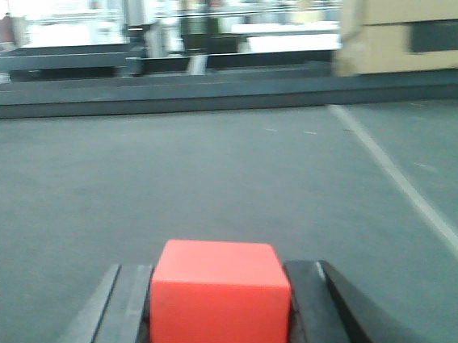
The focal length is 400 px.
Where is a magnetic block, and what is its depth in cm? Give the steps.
Location: (220, 302)
Edge pixels: (150, 313), (287, 313)
Size in pixels = 287 − 150 = 137 px
Actual size ≈ 3.2 cm
Depth = focal length × actual size ÷ size in pixels = 400 × 3.2 ÷ 137 = 9.3 cm
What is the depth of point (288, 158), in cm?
81.2
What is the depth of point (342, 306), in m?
0.089
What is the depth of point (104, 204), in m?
0.691
